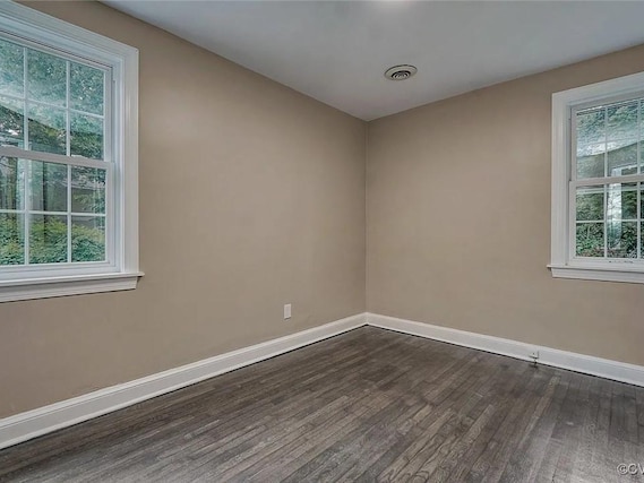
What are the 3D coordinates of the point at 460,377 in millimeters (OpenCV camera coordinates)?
(1089, 1070, 2606)

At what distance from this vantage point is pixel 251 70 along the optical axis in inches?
113

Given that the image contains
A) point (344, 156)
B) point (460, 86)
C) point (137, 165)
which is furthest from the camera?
point (344, 156)

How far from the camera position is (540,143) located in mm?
2873

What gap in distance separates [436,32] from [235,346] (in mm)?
2833

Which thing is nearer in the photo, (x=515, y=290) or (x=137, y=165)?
(x=137, y=165)

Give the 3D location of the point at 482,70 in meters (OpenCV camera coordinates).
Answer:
(1.38, -1.47, 2.84)

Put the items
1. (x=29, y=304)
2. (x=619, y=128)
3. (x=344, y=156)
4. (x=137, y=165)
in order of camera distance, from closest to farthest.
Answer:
(x=29, y=304), (x=137, y=165), (x=619, y=128), (x=344, y=156)

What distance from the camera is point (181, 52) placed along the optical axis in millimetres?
2437

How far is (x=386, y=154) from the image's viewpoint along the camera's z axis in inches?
154

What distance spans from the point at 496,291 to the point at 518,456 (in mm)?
1706

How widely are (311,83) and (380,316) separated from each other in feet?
8.72

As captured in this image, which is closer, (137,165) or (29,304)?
(29,304)

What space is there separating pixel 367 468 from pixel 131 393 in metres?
1.58

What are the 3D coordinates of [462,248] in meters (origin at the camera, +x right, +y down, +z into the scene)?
(1.42, 0.07, 3.35)

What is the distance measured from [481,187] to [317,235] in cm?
170

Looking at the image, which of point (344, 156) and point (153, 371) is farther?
point (344, 156)

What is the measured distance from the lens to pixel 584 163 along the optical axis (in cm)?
276

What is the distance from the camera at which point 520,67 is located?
2778 mm

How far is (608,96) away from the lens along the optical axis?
8.54ft

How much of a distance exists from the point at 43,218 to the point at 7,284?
40cm

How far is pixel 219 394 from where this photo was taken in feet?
7.66

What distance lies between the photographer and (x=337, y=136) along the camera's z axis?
3.75 metres
